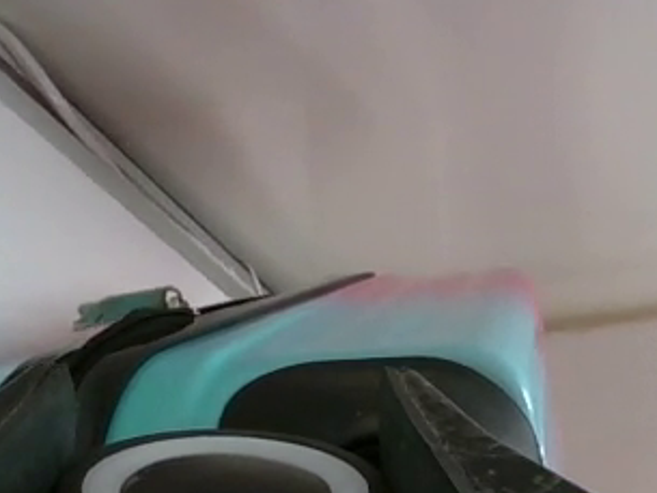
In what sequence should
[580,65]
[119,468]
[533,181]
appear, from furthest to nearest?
[533,181] → [580,65] → [119,468]

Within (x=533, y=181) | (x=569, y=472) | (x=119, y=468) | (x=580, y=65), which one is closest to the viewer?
(x=119, y=468)

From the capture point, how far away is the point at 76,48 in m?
0.471

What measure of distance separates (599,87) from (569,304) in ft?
1.303

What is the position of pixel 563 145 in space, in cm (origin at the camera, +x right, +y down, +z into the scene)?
(16.3, -7.0, 60.8)

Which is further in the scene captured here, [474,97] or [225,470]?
[474,97]

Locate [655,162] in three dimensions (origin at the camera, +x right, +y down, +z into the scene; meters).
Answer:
(0.238, -0.061, 0.639)

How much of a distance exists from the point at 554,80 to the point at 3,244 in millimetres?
339

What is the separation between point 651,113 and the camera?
573 millimetres

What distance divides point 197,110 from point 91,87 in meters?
0.068

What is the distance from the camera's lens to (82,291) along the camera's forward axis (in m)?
0.453

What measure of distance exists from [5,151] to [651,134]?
426 mm

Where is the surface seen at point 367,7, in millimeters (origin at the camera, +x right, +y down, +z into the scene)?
(20, -126, 457)

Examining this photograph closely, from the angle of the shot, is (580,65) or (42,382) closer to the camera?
(42,382)

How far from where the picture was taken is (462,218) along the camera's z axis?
2.334 ft

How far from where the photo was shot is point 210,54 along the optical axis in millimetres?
486

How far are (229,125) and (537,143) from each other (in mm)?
215

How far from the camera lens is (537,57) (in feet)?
1.663

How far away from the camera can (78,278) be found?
451 mm

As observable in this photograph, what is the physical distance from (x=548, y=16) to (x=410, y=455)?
1.328 feet

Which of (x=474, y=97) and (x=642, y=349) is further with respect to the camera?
(x=642, y=349)

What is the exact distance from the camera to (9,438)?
0.104 m

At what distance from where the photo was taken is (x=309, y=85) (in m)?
0.521
